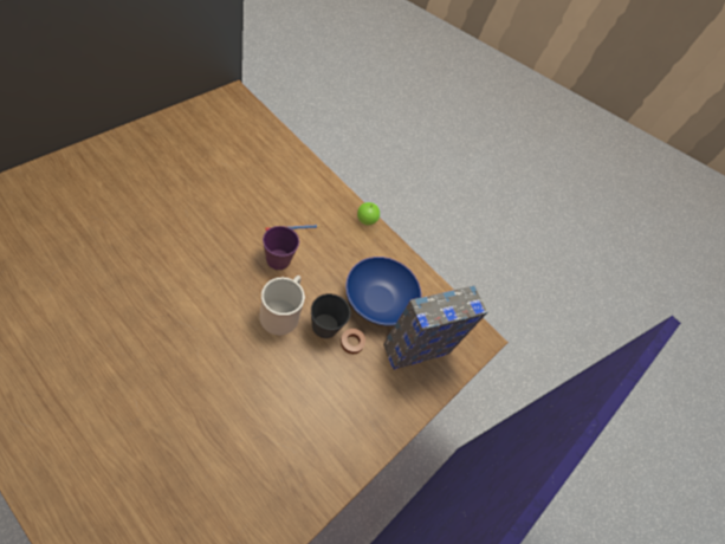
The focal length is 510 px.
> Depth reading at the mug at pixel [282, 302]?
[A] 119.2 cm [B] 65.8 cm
A
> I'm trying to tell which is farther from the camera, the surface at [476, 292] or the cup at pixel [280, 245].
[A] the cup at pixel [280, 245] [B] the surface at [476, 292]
A
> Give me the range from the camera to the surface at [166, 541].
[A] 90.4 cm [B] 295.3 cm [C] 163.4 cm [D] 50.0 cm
A
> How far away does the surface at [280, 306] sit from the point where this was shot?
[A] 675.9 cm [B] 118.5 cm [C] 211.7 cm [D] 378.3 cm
B
